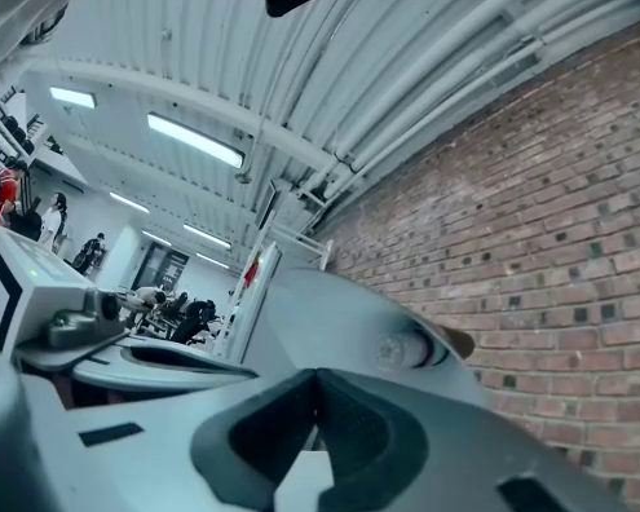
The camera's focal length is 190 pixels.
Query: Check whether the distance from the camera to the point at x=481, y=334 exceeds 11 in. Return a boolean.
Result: true
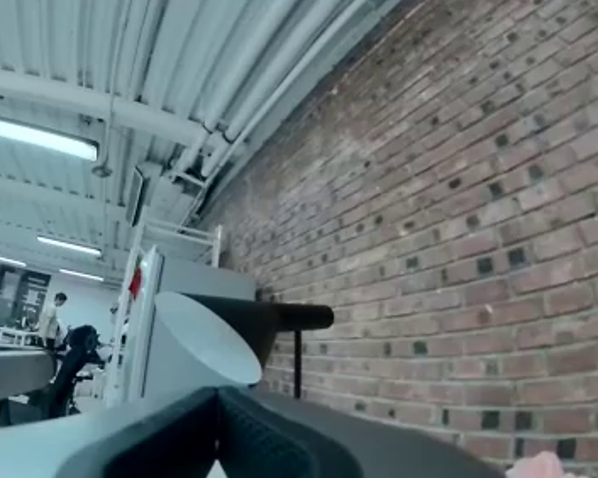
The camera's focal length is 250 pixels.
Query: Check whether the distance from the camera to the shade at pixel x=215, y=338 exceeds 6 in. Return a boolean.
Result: true
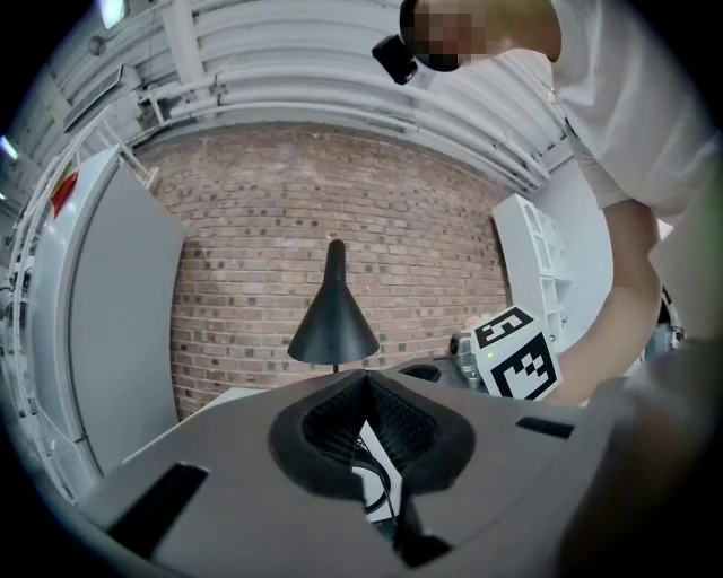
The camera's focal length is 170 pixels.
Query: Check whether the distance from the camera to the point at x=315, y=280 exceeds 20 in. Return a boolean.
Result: true
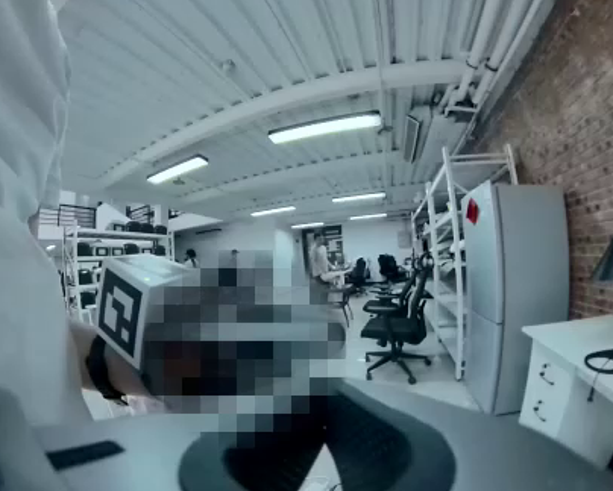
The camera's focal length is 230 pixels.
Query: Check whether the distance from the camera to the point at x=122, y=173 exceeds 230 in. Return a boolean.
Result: false
